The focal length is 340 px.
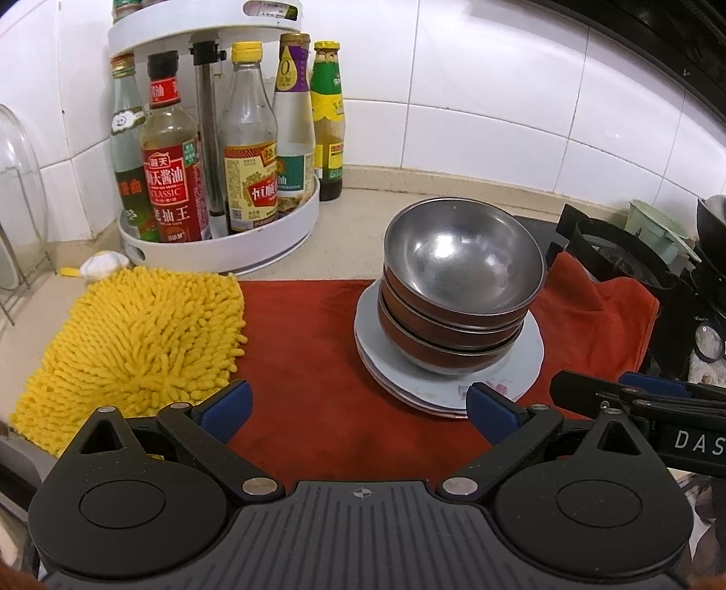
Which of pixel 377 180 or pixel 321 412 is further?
pixel 377 180

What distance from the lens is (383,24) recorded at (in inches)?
15.94

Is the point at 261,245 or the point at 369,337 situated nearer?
the point at 369,337

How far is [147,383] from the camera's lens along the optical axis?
246 millimetres

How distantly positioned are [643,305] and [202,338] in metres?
0.481

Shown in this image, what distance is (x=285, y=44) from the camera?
0.283 metres

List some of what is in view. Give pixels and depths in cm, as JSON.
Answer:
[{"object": "bowls", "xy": [462, 268], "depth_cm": 24.0}, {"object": "red cloth", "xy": [308, 344], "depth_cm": 30.7}, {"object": "bottle rack", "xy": [218, 245], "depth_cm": 33.7}]

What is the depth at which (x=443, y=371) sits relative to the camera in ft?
0.756

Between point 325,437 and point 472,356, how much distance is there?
4.77 inches

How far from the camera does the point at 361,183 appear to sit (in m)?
0.587

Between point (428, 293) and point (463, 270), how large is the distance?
0.038 meters

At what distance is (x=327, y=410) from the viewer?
0.256 meters

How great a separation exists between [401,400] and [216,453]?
19.9cm

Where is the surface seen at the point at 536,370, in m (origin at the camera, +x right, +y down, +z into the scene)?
(0.150, 0.053, 0.261)

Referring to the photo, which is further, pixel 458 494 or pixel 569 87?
pixel 569 87

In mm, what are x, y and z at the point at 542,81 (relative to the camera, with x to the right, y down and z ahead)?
(327, -408, 446)

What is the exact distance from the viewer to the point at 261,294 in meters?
0.354

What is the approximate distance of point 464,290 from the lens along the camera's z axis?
0.226m
